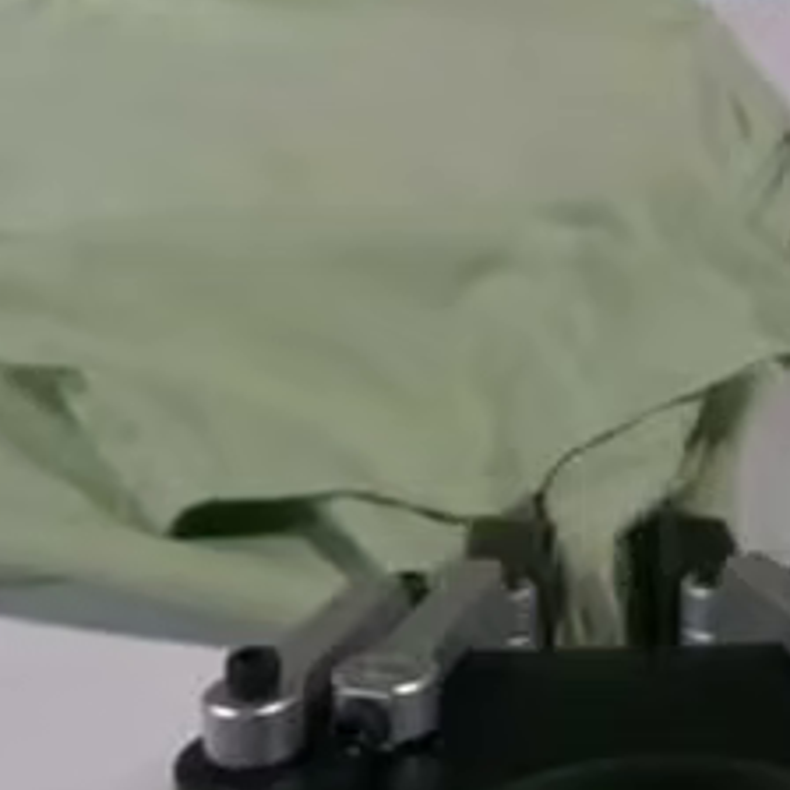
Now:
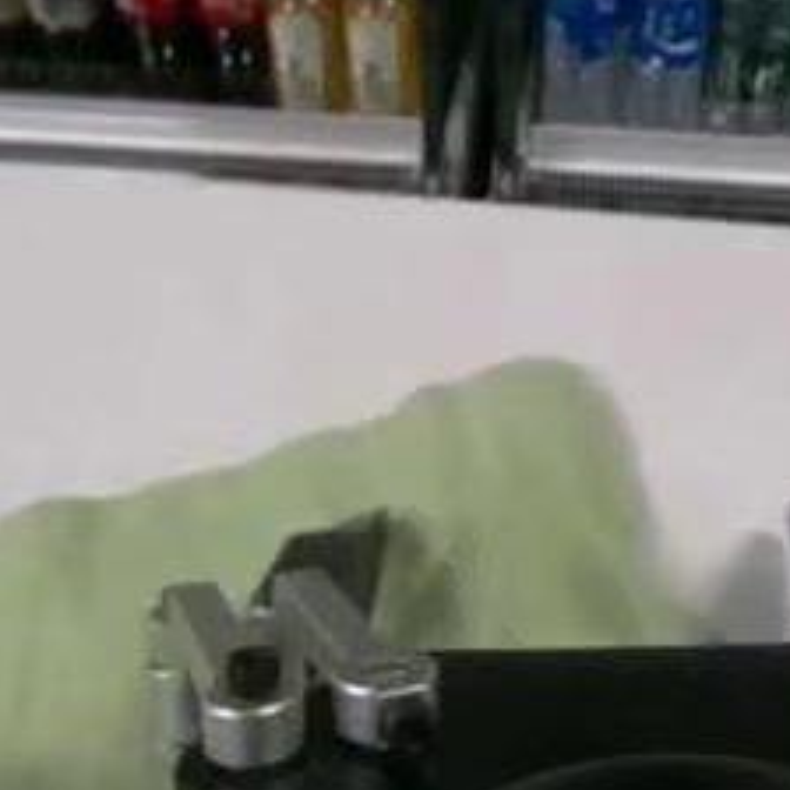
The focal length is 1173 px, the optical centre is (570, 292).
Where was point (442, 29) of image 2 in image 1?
hidden
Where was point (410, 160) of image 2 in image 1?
hidden
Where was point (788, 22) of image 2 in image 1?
out of view
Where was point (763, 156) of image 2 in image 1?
out of view
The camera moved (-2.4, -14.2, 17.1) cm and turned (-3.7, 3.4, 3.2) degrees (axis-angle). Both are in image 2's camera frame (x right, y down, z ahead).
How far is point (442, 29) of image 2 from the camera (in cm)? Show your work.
Match in image 1: hidden, so can't triangulate
Estimated depth ≈ 94.1 cm
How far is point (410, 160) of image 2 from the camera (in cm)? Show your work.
Match in image 1: hidden, so can't triangulate
Estimated depth ≈ 105.4 cm
